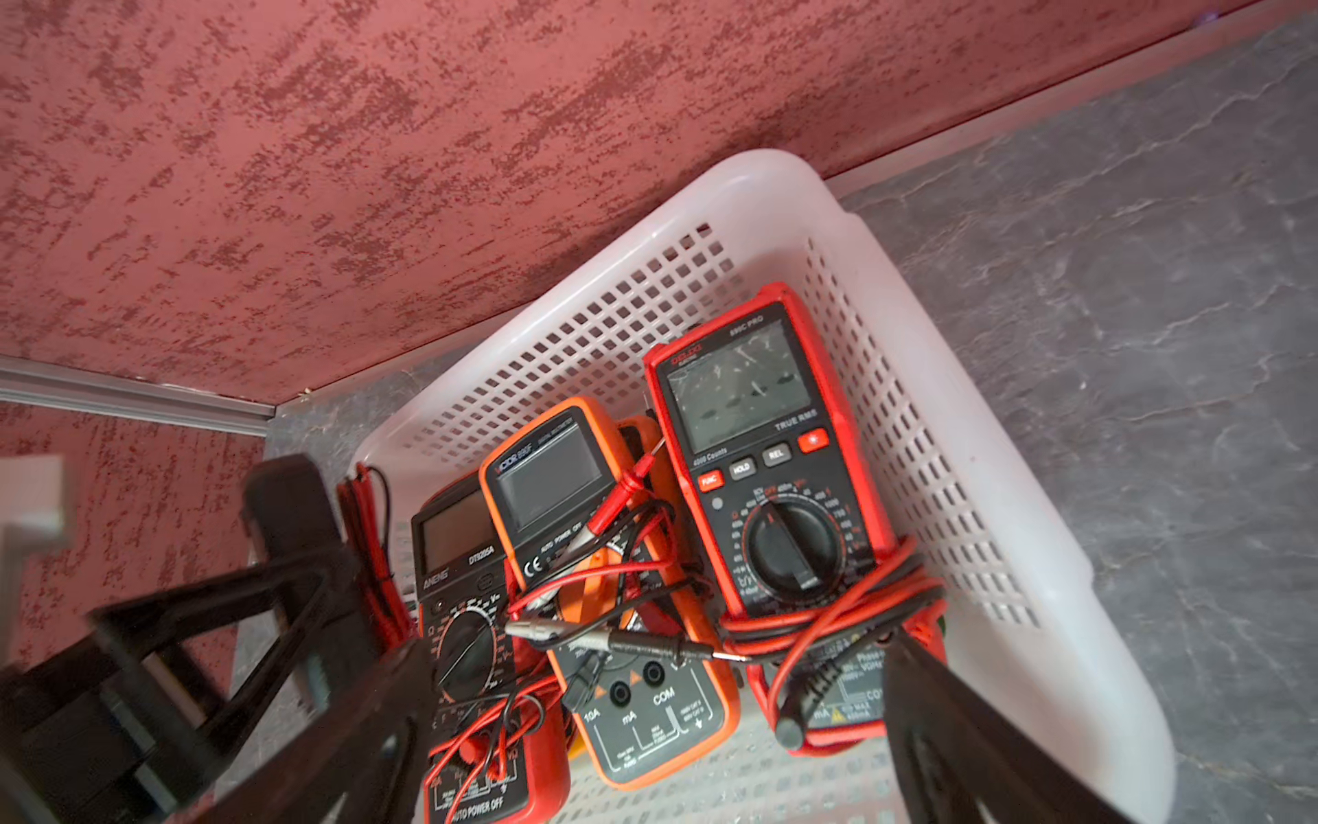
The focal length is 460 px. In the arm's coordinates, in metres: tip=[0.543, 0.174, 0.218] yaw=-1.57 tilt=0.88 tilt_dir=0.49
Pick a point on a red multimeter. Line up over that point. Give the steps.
Red multimeter: at (776, 482)
Spot straight below the gripper: (779, 614)
Gap right in the image ~ 0.000 m
Gap up in the image ~ 0.048 m
Image right, in the arm's axes = (cos(yaw), sin(yaw)) = (cos(-1.57), sin(-1.57)) = (0.001, -1.000)
Image up, in the arm's axes = (-sin(yaw), cos(yaw)) = (1.000, 0.001)
Move = gap right * image right + gap up * image up = 0.000 * (0.001, -1.000) + 0.048 * (1.000, 0.001) = (0.048, 0.000) m
Goal = tip + move = (0.543, 0.174) + (0.048, 0.000) = (0.591, 0.174) m
Distance to move = sqrt(0.048**2 + 0.000**2) = 0.048 m
Lined up to begin with (within 0.02 m)? 0.048 >= 0.02, so no
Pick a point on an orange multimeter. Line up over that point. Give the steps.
Orange multimeter: at (656, 713)
Spot straight below the gripper: (779, 614)
Gap right in the image ~ -0.065 m
Gap up in the image ~ -0.046 m
Image right, in the arm's axes = (cos(yaw), sin(yaw)) = (cos(-1.57), sin(-1.57)) = (0.001, -1.000)
Image up, in the arm's axes = (-sin(yaw), cos(yaw)) = (1.000, 0.001)
Move = gap right * image right + gap up * image up = -0.065 * (0.001, -1.000) + (-0.046) * (1.000, 0.001) = (-0.046, 0.065) m
Goal = tip + move = (0.543, 0.174) + (-0.046, 0.065) = (0.497, 0.239) m
Distance to move = sqrt((-0.046)**2 + 0.065**2) = 0.080 m
Lined up to begin with (within 0.02 m)? 0.080 >= 0.02, so no
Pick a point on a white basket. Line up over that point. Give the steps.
White basket: at (752, 227)
Spot straight below the gripper: (779, 614)
Gap right in the image ~ -0.005 m
Gap up in the image ~ 0.169 m
Image right, in the arm's axes = (cos(yaw), sin(yaw)) = (cos(-1.57), sin(-1.57)) = (0.001, -1.000)
Image up, in the arm's axes = (-sin(yaw), cos(yaw)) = (1.000, 0.001)
Move = gap right * image right + gap up * image up = -0.005 * (0.001, -1.000) + 0.169 * (1.000, 0.001) = (0.169, 0.005) m
Goal = tip + move = (0.543, 0.174) + (0.169, 0.005) = (0.712, 0.179) m
Distance to move = sqrt(0.169**2 + 0.005**2) = 0.169 m
Lined up to begin with (within 0.02 m)? 0.169 >= 0.02, so no
